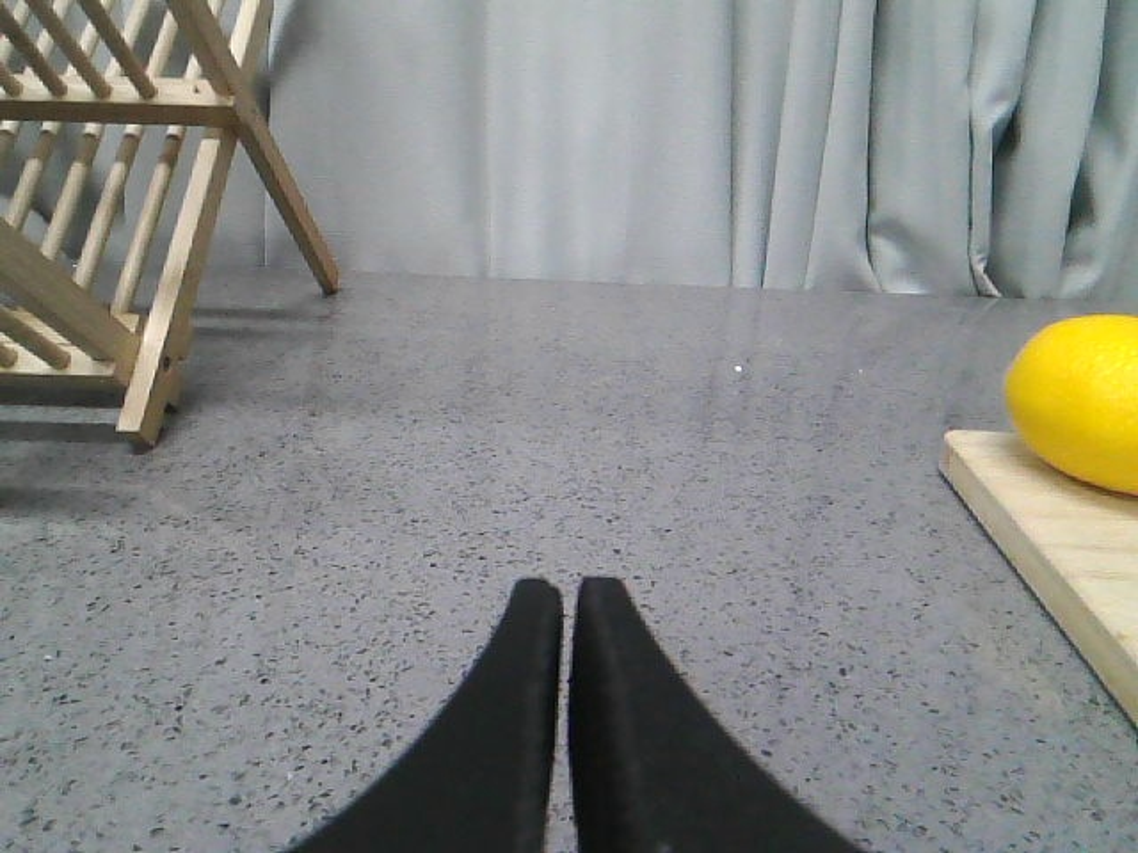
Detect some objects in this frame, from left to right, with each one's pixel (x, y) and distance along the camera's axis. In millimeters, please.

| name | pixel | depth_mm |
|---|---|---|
| wooden dish rack | [88, 86] | 445 |
| white curtain | [957, 146] | 637 |
| yellow object | [1071, 391] | 320 |
| wooden cutting board | [1074, 544] | 297 |

